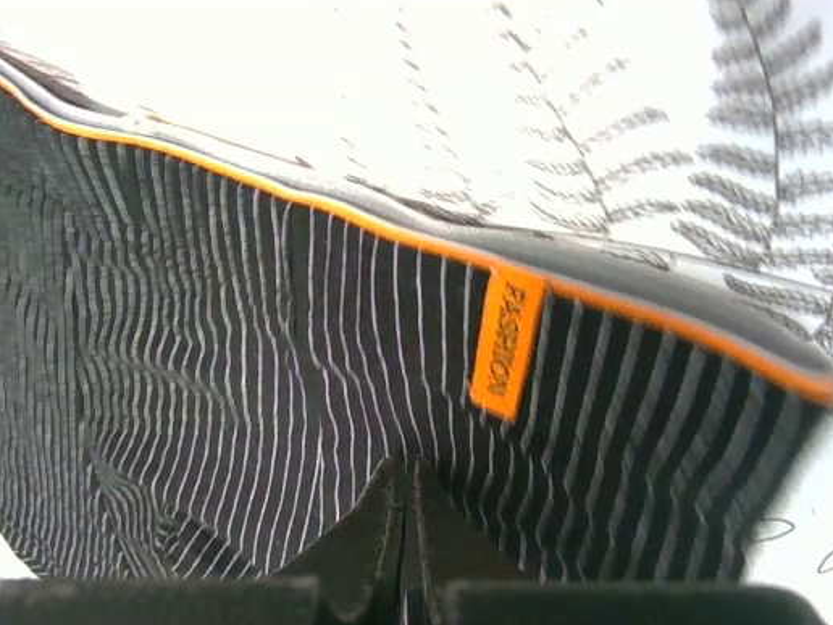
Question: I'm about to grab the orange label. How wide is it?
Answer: It's about 0.4 inches across.

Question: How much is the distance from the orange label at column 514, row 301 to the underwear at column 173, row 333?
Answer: 4.3 inches

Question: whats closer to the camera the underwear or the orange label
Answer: The orange label is nearer the lens.

